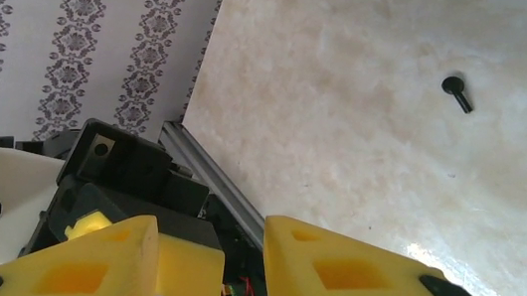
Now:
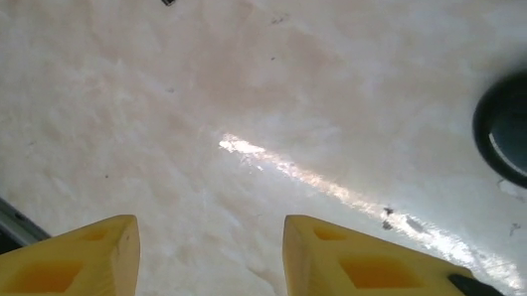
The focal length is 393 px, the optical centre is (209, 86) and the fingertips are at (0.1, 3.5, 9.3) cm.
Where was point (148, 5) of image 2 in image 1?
[447, 109]
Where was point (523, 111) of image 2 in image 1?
out of view
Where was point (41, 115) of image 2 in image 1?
[322, 167]
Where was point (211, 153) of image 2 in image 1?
[480, 235]
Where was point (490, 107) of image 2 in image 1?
out of view
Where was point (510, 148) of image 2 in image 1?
out of view
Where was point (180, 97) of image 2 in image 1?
[460, 183]
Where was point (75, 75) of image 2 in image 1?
[362, 145]
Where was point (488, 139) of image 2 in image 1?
out of view
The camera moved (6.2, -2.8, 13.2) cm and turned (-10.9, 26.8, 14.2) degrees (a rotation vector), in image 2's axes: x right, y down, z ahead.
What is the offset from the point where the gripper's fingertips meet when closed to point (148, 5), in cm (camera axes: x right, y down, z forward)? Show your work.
Match in image 1: (447, 109)
Lens distortion: small
Corrected for the turn = (447, 109) rotated by (10.9, -26.8, -14.2) degrees = (232, 5)
Parallax in x = 232 - 148 = 84 px
Pixels from centre = 232 - 209 = 23 px
Depth = (focal length * move right - pixels from centre * move ahead) / parallax = (393 * 6.2 - 23 * 13.2) / 84 = (2436.6 - 303.6) / 84 = 2133 / 84 = 25.4 cm
Right of the camera = (x - centre x) * depth / focal length = (148 - 209) * 25.4 / 393 = -3.9 cm
Down from the camera = (y - centre y) * depth / focal length = (5 - 86) * 25.4 / 393 = -5.2 cm
Offset = (right, down, depth) - fingertips = (-3.9, -5.2, 25.4) - (0.1, 3.5, 9.3) = (-4.0, -8.7, 16.1) cm
Is that point where the fingertips would close? no
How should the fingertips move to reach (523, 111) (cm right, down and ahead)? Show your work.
Match in image 1: out of view, so can't triangulate
Depth ≈ 14.3 cm
Right of the camera ≈ 11.6 cm
Down from the camera ≈ 0.9 cm
Offset = (right, down, depth) - fingertips = (11.6, 0.9, 14.3) - (0.1, 3.5, 9.3) = (11.5, -2.6, 5.0) cm
Is that point where the fingertips would close? no
